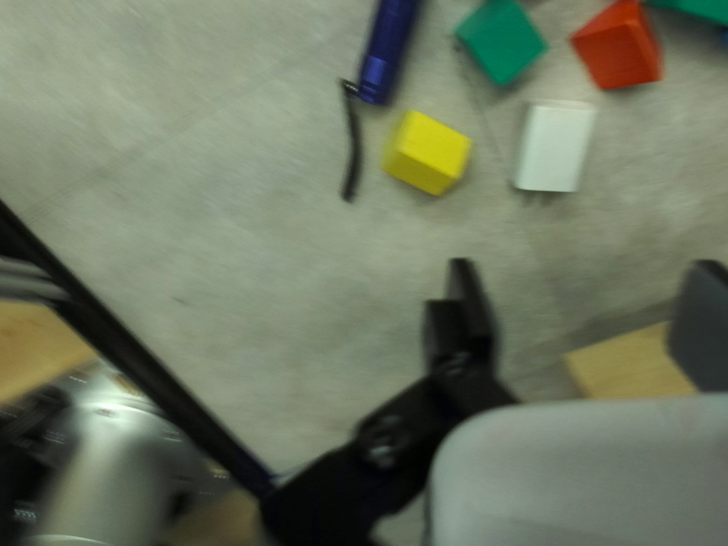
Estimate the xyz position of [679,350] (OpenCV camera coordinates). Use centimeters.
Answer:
(9.0, 2.2, 15.5)

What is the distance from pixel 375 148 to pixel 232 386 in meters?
0.23

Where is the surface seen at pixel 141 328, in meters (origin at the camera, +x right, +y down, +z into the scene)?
(-0.172, 0.043, 0.417)

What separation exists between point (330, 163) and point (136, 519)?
0.974ft

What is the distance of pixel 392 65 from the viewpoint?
306 mm

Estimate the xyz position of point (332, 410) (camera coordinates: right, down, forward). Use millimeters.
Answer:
(-27, 121, 472)

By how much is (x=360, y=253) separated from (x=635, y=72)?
204 mm

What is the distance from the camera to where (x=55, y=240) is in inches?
14.75

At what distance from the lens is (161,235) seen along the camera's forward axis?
14.87 inches

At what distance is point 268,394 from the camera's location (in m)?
0.46

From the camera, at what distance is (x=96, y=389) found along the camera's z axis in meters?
0.45

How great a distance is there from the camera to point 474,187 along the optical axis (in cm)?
37.0

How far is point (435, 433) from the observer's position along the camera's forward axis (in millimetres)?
103

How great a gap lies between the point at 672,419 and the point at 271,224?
32.3 cm

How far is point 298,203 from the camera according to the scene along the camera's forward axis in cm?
37.0

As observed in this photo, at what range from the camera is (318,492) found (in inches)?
3.68

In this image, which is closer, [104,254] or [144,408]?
[104,254]

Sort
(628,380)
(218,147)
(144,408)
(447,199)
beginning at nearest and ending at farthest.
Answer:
1. (628,380)
2. (218,147)
3. (447,199)
4. (144,408)

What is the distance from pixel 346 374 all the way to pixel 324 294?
0.270 feet

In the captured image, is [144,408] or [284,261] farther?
[144,408]

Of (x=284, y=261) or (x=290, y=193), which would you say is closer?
(x=290, y=193)

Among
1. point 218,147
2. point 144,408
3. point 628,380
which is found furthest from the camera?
point 144,408

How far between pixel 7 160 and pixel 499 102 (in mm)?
315
